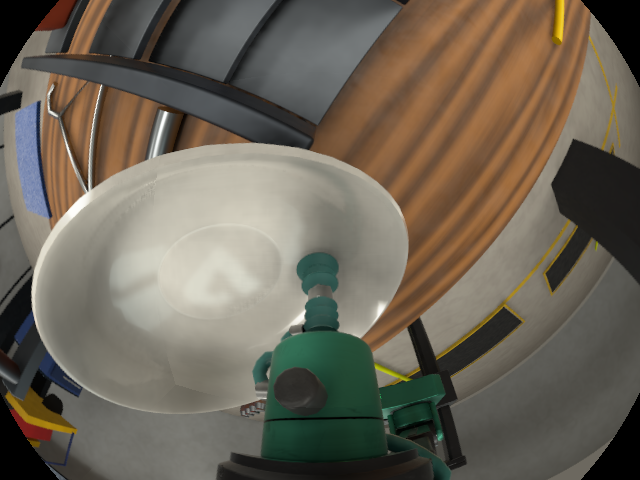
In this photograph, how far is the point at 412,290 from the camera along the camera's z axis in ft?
1.136

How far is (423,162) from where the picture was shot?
0.761 feet

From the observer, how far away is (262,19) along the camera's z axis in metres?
0.112

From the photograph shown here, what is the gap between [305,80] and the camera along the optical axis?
0.169 meters

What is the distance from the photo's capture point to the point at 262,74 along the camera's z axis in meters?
0.164

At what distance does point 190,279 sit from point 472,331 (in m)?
2.890

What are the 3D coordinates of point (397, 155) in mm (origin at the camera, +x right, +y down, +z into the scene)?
(92, -100, 229)

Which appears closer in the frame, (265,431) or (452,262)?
(265,431)

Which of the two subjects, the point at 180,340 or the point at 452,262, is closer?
the point at 180,340

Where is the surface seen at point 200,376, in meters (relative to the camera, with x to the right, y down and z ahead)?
(-0.079, 0.091, 0.106)

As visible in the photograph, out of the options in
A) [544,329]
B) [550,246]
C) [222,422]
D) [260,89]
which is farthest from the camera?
[222,422]

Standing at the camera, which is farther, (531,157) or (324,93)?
(531,157)

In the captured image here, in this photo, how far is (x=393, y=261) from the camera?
3.68 inches

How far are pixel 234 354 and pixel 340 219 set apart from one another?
0.120 m

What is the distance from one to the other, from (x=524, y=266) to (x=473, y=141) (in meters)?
2.358

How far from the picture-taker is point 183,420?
3.472m

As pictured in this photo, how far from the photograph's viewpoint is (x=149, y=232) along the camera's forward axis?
63 mm

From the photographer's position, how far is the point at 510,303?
1.805m

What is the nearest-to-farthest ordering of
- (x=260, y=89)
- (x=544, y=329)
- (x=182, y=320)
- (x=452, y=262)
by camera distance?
(x=182, y=320), (x=260, y=89), (x=452, y=262), (x=544, y=329)

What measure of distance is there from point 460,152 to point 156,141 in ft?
1.230

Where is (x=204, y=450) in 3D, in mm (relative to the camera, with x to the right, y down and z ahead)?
(-3086, 5625, 3071)

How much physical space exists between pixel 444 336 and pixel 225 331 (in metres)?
2.619

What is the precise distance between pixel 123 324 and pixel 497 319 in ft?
10.268
